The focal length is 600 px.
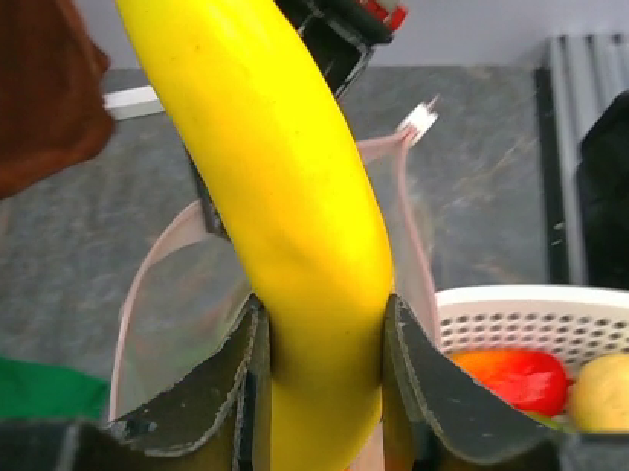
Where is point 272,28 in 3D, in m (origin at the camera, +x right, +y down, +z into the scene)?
(-0.008, -0.041, 0.118)

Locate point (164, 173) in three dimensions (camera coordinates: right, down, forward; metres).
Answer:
(-0.161, -0.067, 0.650)

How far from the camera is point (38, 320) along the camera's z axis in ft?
1.82

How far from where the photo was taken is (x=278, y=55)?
11.7 cm

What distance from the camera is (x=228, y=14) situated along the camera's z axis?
0.11 metres

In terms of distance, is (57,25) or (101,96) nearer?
(57,25)

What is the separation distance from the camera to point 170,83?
12.0 centimetres

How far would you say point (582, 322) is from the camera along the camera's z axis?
0.40 meters

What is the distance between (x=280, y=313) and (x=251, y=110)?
0.05 meters

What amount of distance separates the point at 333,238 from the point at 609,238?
41.2cm

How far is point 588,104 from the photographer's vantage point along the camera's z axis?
0.62 meters

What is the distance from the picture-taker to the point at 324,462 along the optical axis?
6.10 inches

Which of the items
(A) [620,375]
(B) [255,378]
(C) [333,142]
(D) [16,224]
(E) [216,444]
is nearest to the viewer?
(E) [216,444]

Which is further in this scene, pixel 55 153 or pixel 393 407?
pixel 55 153

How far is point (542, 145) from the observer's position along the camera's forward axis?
23.36 inches

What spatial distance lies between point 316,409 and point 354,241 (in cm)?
4.5

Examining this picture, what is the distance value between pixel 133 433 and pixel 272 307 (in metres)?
0.06

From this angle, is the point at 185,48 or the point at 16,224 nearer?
the point at 185,48

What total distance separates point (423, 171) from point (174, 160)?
0.27 meters

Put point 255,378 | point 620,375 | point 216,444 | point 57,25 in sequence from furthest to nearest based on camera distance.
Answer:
1. point 57,25
2. point 620,375
3. point 255,378
4. point 216,444

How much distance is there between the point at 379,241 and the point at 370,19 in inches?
3.31

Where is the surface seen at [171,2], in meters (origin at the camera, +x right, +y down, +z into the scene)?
(-0.027, -0.044, 0.115)

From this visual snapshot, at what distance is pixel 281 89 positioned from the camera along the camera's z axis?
117 millimetres
